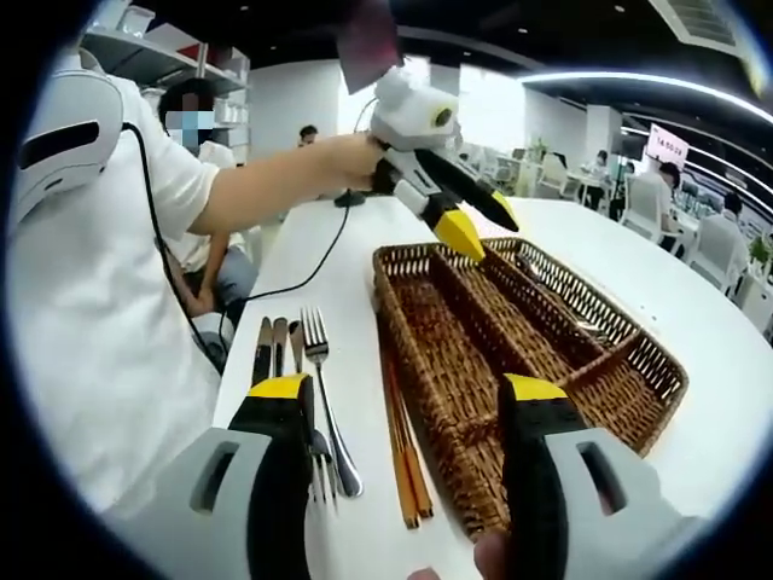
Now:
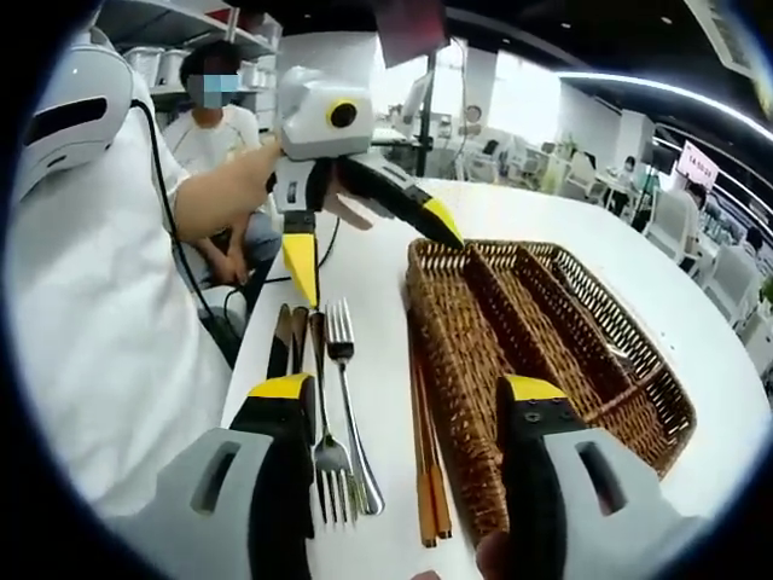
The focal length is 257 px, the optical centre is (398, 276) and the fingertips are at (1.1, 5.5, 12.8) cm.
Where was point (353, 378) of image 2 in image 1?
[328, 375]
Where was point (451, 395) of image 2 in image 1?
[419, 380]
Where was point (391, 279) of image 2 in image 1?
[359, 286]
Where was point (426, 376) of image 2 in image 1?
[396, 365]
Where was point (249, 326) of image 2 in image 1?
[235, 339]
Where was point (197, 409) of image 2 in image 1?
[192, 415]
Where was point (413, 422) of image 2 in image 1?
[386, 407]
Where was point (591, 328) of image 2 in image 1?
[560, 309]
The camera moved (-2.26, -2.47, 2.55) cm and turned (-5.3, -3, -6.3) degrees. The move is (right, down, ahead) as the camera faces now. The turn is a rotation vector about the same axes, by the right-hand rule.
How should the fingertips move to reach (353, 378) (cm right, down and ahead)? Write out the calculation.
In image 1: (328, 375)
Lens distortion: small
With the camera's turn undone = (328, 375) rotated by (5.3, 3, 6.3) degrees = (335, 340)
Parallax in y = 340 − 378 = -38 px
Pixels from centre = 340 − 276 = 64 px
Depth = (focal length × move down − pixels from centre × move ahead) / parallax = (257 × (-2.47) − 64 × 2.55) / (-38) = (-634.79 − 163.2) / (-38) = -797.99 / (-38) = 21.0 cm
Right of the camera ≈ -3.9 cm
Down from the camera ≈ 9.0 cm
From the fingertips = (right, down, depth) − fingertips = (-3.9, 9.0, 21.0) − (1.1, 5.5, 12.8) = (-5.0, 3.5, 8.2) cm
Would closing now pinch that exact spot? no
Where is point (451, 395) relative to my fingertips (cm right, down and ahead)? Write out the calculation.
In image 1: (419, 380)
Lens distortion: too large to triangulate
Depth by eye ≈ 17.0 cm
Right of the camera ≈ 3.9 cm
Down from the camera ≈ 8.8 cm
From the fingertips = (right, down, depth) − fingertips = (3.9, 8.8, 17.0) − (1.1, 5.5, 12.8) = (2.8, 3.3, 4.2) cm
Would closing now pinch that exact spot? no
